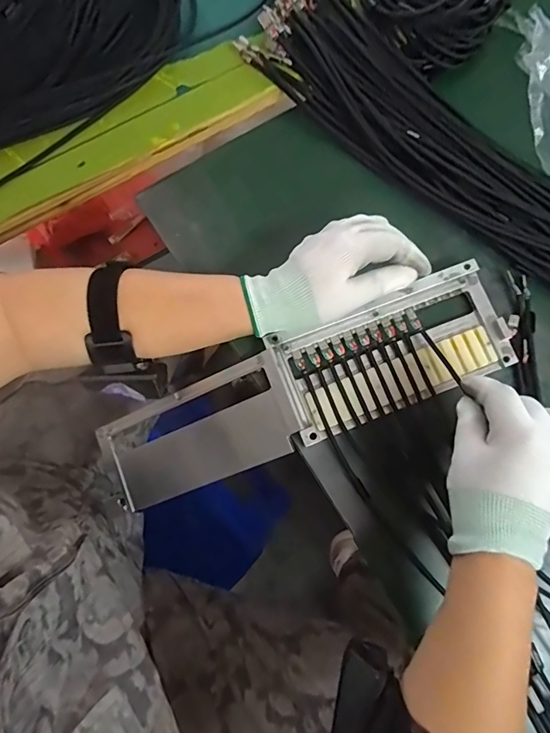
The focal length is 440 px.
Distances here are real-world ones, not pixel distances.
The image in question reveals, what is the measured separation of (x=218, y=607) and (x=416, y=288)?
373mm

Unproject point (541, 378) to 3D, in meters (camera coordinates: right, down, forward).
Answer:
(0.233, 0.010, 0.387)

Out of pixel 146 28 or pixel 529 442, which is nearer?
pixel 529 442

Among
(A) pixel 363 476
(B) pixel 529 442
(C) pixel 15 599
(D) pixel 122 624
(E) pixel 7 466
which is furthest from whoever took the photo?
(E) pixel 7 466

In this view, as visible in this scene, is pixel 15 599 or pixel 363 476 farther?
pixel 363 476

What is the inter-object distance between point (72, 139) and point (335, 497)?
39.6 centimetres

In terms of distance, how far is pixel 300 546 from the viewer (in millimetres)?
893

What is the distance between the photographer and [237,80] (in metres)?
0.42

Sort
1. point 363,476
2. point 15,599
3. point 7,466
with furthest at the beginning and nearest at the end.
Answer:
point 7,466
point 363,476
point 15,599

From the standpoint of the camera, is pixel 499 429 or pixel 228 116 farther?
pixel 228 116

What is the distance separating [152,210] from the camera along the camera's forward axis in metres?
0.41

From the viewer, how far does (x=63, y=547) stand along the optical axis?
11.81 inches

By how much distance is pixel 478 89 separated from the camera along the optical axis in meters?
0.47

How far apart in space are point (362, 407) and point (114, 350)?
8.25 inches

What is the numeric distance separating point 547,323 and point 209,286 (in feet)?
0.99

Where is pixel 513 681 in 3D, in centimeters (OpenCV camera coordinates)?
(14.4, 18.9, 26.6)

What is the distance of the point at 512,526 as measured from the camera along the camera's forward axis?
274 mm

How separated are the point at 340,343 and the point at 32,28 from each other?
1.183ft

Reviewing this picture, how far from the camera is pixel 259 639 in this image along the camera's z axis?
0.41m

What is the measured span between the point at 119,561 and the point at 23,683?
0.21 meters

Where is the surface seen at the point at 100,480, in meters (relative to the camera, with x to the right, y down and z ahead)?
(-0.202, 0.132, 0.513)

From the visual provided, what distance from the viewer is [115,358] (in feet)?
1.17

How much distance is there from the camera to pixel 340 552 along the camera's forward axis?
2.348 feet
